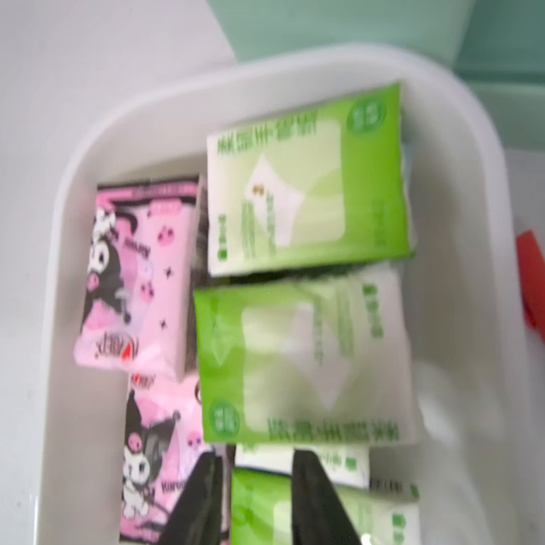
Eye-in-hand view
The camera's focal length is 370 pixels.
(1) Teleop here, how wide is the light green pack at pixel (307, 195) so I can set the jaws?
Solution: 65mm.
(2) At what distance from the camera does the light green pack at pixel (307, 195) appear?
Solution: 124mm.
